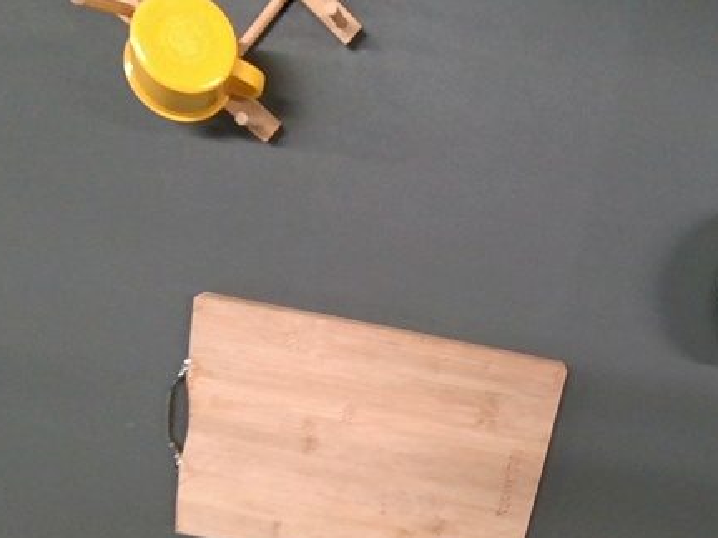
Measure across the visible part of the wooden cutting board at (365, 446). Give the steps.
True size ≈ 32.6 cm
Endpoints: (191, 412), (538, 481)
Size in the image = √((538 − 191)² + (481 − 412)²) = 354 px
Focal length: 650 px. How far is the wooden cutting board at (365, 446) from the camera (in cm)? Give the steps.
Depth = focal length × true size ÷ size in the image = 650 × 32.6 ÷ 354 = 59.9 cm
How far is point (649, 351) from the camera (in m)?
0.565
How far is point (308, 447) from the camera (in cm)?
59.4
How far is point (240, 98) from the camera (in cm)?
50.1
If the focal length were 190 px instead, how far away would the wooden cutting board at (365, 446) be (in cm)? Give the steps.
Depth = focal length × true size ÷ size in the image = 190 × 32.6 ÷ 354 = 17.5 cm
